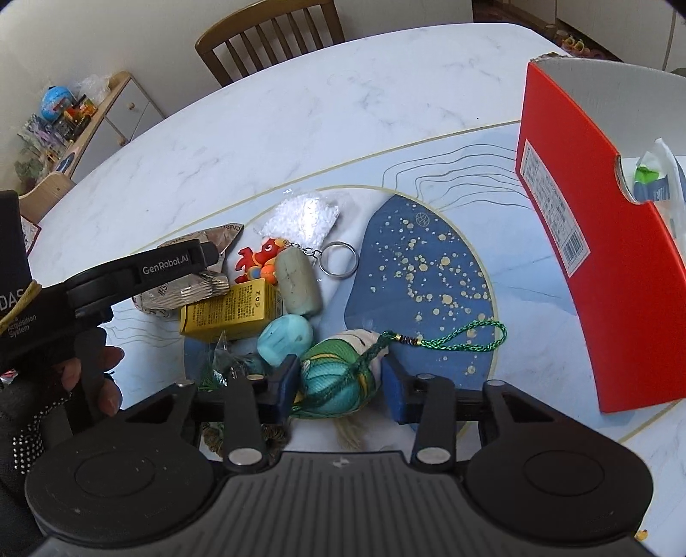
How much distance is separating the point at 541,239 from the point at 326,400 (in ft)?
0.635

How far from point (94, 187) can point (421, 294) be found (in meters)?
0.625

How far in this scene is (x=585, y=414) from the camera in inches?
5.89

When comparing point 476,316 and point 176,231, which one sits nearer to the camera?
point 476,316

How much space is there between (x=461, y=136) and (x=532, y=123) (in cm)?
10.0

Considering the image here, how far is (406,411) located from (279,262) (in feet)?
0.542

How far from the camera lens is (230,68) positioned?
85.0 centimetres

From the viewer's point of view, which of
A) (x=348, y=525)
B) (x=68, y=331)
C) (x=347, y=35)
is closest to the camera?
(x=348, y=525)

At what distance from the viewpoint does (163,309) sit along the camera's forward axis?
24.5cm

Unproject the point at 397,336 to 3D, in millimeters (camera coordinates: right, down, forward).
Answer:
(37, 33, 205)

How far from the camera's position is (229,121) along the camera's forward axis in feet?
1.265

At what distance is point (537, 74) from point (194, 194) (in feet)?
1.158

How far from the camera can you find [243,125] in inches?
14.56

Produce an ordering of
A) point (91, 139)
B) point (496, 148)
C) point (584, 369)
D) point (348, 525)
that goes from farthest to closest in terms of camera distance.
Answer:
point (91, 139) → point (496, 148) → point (584, 369) → point (348, 525)

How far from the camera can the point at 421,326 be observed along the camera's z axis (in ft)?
0.677

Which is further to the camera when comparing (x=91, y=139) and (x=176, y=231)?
(x=91, y=139)

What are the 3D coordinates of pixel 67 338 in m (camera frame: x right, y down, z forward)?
(-0.132, 0.025, 0.112)

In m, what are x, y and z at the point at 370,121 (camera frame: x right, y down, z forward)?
(0.032, -0.173, 0.304)

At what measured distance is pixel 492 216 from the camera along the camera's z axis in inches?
8.81

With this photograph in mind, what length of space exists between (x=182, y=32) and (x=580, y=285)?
1246 millimetres

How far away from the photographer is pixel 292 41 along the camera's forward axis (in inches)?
32.68

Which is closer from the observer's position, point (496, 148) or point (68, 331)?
point (68, 331)

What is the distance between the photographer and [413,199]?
249 mm
